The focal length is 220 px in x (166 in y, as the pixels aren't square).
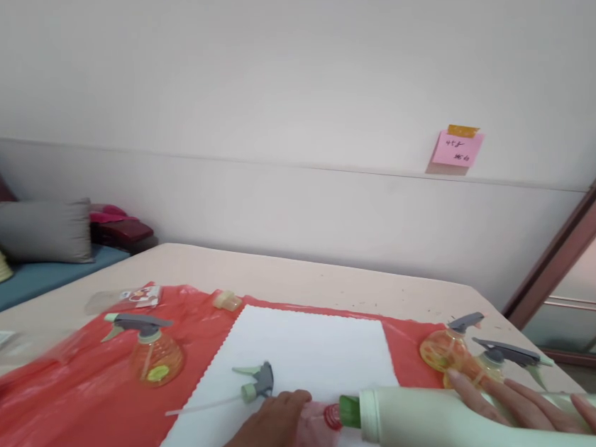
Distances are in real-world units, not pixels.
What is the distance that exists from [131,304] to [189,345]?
22.7 cm

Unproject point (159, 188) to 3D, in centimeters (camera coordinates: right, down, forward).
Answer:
(-59.6, -20.3, 98.2)

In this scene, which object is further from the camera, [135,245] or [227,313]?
[135,245]

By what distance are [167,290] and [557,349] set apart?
5.701ft

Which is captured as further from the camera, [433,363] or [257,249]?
[257,249]

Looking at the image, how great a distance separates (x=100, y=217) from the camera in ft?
2.929

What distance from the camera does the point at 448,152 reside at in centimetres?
73.6

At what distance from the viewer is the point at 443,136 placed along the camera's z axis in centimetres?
72.3

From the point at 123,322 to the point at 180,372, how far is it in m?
0.188

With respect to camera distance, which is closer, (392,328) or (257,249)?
(392,328)

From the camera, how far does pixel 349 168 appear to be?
83.8 cm

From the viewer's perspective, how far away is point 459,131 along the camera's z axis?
714 mm

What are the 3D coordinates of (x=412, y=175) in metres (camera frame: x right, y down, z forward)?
(0.407, -0.226, 0.793)

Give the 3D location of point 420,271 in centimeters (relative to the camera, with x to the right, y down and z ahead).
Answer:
(48.7, 25.7, 87.4)

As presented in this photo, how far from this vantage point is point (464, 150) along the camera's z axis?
73.2cm

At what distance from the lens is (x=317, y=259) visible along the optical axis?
3.066 ft

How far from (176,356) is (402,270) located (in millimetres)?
800

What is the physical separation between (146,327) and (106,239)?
2.486 feet

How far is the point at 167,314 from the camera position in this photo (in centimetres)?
56.5

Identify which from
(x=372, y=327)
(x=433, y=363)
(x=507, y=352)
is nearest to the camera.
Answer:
(x=507, y=352)

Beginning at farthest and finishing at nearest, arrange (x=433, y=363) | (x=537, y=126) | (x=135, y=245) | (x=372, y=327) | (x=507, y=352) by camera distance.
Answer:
(x=135, y=245) > (x=537, y=126) > (x=372, y=327) > (x=433, y=363) > (x=507, y=352)

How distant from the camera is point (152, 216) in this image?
1.030 m

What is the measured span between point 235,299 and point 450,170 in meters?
0.874
